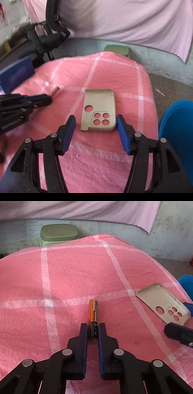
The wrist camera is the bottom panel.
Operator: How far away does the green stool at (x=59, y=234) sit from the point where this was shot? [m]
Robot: 0.661m
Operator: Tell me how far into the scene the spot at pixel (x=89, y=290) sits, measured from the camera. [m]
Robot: 0.146m
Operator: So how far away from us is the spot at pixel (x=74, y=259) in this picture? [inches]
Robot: 6.8in
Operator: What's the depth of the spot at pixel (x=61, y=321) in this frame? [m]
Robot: 0.113m
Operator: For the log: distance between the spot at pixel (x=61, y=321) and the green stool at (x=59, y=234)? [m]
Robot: 0.697m
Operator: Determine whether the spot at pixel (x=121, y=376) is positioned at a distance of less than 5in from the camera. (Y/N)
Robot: Y
